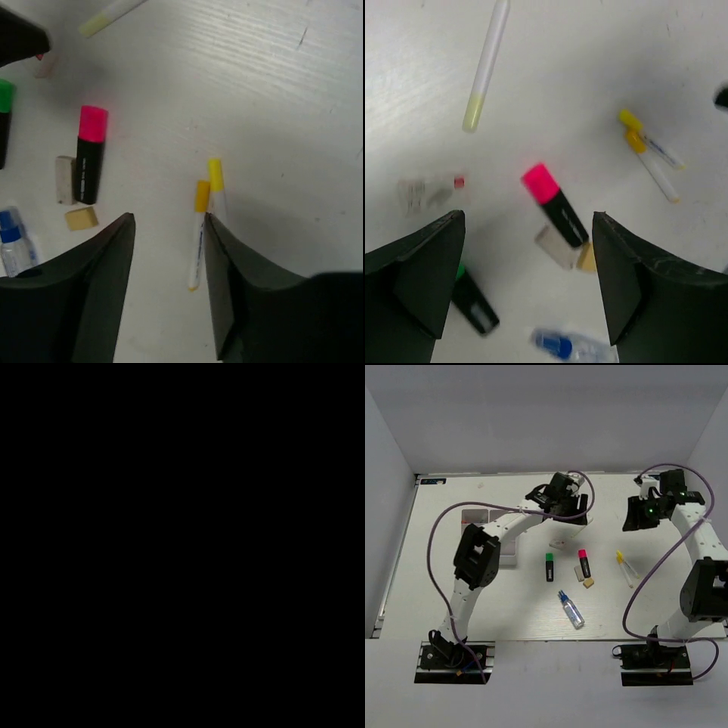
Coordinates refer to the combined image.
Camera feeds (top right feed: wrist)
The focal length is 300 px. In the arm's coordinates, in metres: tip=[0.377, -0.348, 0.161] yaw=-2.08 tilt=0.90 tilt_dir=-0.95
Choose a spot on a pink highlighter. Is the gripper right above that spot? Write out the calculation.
Pink highlighter: at (555, 205)
Spot straight below the gripper: (465, 191)
Error right in the picture ≈ 0.089 m
Error up in the picture ≈ -0.019 m
Picture right, in the arm's axes = (cos(yaw), sin(yaw)) = (cos(-2.08), sin(-2.08)) = (-0.487, -0.873)
Picture up, in the arm's axes = (-sin(yaw), cos(yaw)) = (0.873, -0.487)
Move = error right × picture right + error up × picture up = 0.089 × (-0.487, -0.873) + (-0.019) × (0.873, -0.487) = (-0.060, -0.068) m
Target = tip + move = (0.377, -0.348) + (-0.060, -0.068) = (0.317, -0.416) m
Length of the move = √((-0.060)² + (-0.068)²) = 0.091 m
Lined up (within 0.02 m)? 0.091 ≥ 0.02, so no
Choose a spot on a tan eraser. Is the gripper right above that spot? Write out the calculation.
Tan eraser: at (588, 258)
Spot straight below the gripper: (465, 191)
Error right in the picture ≈ 0.137 m
Error up in the picture ≈ -0.083 m
Picture right, in the arm's axes = (cos(yaw), sin(yaw)) = (cos(-2.08), sin(-2.08)) = (-0.487, -0.873)
Picture up, in the arm's axes = (-sin(yaw), cos(yaw)) = (0.873, -0.487)
Move = error right × picture right + error up × picture up = 0.137 × (-0.487, -0.873) + (-0.083) × (0.873, -0.487) = (-0.139, -0.079) m
Target = tip + move = (0.377, -0.348) + (-0.139, -0.079) = (0.238, -0.427) m
Length of the move = √((-0.139)² + (-0.079)²) = 0.160 m
Lined up (within 0.02 m)? 0.160 ≥ 0.02, so no
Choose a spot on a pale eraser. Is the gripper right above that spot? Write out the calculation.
Pale eraser: at (555, 246)
Spot straight below the gripper: (465, 191)
Error right in the picture ≈ 0.094 m
Error up in the picture ≈ -0.064 m
Picture right, in the arm's axes = (cos(yaw), sin(yaw)) = (cos(-2.08), sin(-2.08)) = (-0.487, -0.873)
Picture up, in the arm's axes = (-sin(yaw), cos(yaw)) = (0.873, -0.487)
Move = error right × picture right + error up × picture up = 0.094 × (-0.487, -0.873) + (-0.064) × (0.873, -0.487) = (-0.102, -0.051) m
Target = tip + move = (0.377, -0.348) + (-0.102, -0.051) = (0.275, -0.399) m
Length of the move = √((-0.102)² + (-0.051)²) = 0.114 m
Lined up (within 0.02 m)? 0.114 ≥ 0.02, so no
